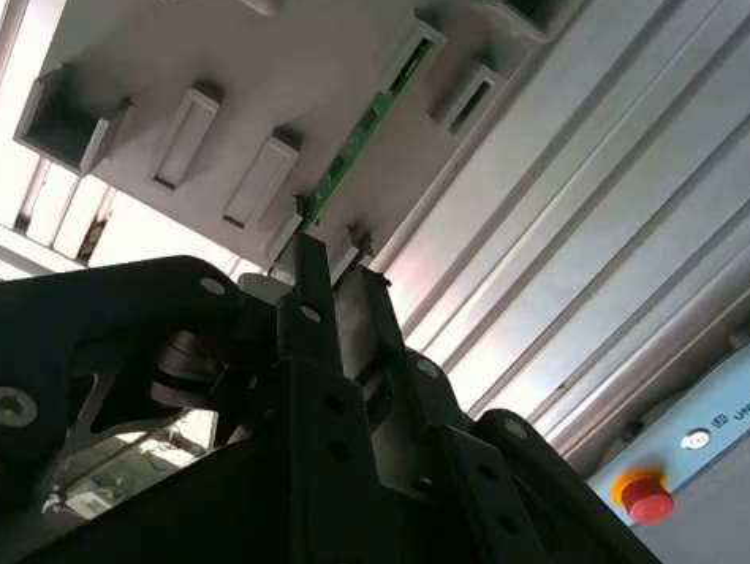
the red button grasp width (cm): 2.6
